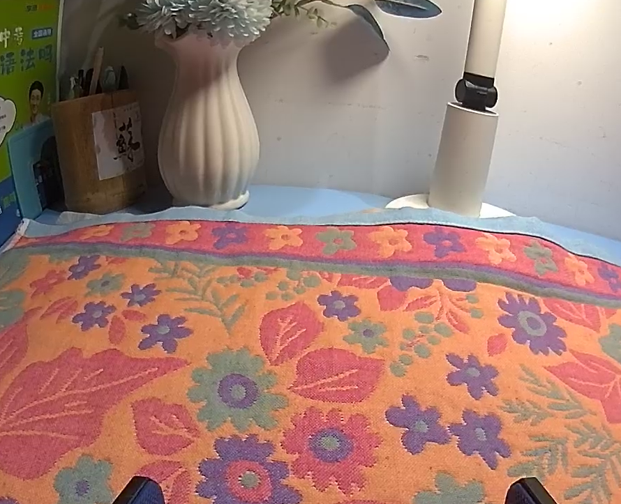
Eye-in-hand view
Q: From where this photo was taken, how far away is the surface at (580, 92)?
A. 0.371 meters
B. 0.794 meters
A: A
Q: From where this photo was taken, how far away is the surface at (242, 252)?
A. 0.532 meters
B. 0.293 meters
A: B
Q: From where this photo was taken, how far away is the surface at (147, 37)?
A. 0.394 meters
B. 0.128 meters
C. 0.225 meters
A: A
Q: From where this photo was taken, how far away is the surface at (156, 75)?
A. 0.724 meters
B. 0.407 meters
A: B
Q: From where this photo was taken, how far away is the surface at (589, 40)?
A. 0.342 meters
B. 0.187 meters
C. 0.628 meters
A: A
Q: From where this photo was taken, how far away is the surface at (305, 82)?
A. 0.750 meters
B. 0.415 meters
C. 0.229 meters
D. 1.357 meters
A: B
Q: Find the depth of the surface at (424, 450).
A. 0.157 meters
B. 0.057 meters
C. 0.094 meters
D. 0.034 meters
A: A
Q: The surface at (147, 37) from the surface at (305, 82), distance?
A. 0.362 meters
B. 0.176 meters
A: B
